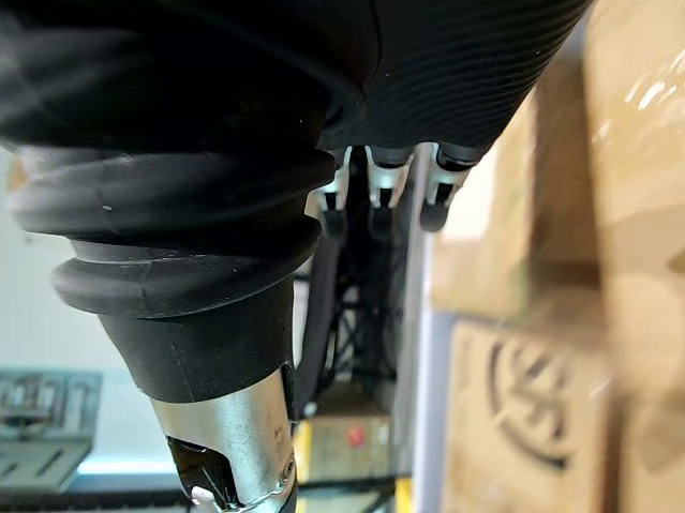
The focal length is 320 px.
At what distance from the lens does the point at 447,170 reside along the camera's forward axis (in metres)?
0.14

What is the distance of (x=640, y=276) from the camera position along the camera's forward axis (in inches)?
4.82

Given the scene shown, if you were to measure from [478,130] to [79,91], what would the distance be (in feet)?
0.32

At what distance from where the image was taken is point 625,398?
0.401ft

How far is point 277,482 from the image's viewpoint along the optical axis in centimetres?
9.4

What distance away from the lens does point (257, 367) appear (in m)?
0.08

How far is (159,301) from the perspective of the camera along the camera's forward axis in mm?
57

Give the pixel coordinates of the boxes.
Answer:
[515,386]

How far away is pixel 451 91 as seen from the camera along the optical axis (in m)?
0.08

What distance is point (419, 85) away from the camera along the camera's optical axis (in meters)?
0.08

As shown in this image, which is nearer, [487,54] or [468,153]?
[487,54]

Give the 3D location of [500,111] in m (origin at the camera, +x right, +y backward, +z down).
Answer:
(0.043, -0.091, -0.040)

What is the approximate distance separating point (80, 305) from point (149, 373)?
0.02m

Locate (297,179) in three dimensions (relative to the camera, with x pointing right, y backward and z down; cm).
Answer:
(-0.9, -6.4, -1.5)

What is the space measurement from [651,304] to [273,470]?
14.2cm

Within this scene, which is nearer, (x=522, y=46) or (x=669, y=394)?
(x=522, y=46)

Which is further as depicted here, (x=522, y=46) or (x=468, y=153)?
(x=468, y=153)
